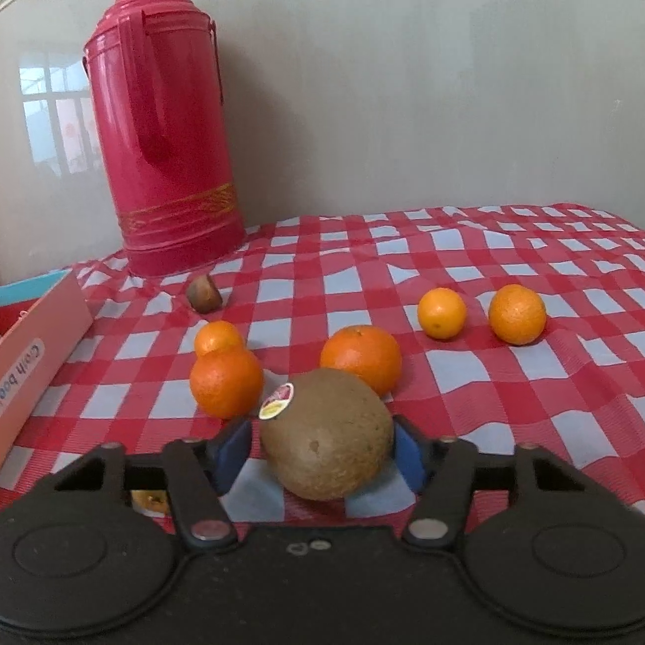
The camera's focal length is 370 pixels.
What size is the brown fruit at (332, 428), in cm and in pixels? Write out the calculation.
Physical span ~ 5.3 cm
Opposite edges: (287, 489), (366, 384)
Apparent span = sqrt((366 - 287)**2 + (489 - 384)**2) = 131 px
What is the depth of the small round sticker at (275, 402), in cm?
15.0
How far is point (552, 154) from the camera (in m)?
0.436
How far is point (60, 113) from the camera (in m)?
0.379
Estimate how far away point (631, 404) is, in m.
0.146
